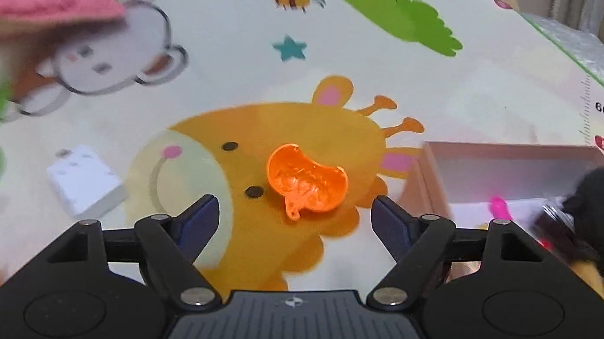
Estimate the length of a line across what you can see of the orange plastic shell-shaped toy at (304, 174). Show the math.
Actual size ≈ 5.8 cm
Edges: (287, 143), (326, 212)
Apparent size = √((326 - 287)² + (212 - 143)²) = 79 px
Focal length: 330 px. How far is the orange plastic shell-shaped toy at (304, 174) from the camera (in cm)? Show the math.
Distance from the camera = focal length × actual size / apparent size = 330 × 5.8 / 79 = 24.2 cm
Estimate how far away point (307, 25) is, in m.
0.448
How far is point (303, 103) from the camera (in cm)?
35.8
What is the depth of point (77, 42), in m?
0.372
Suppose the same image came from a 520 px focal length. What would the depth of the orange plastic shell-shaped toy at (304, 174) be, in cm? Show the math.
Distance from the camera = focal length × actual size / apparent size = 520 × 5.8 / 79 = 38.2 cm
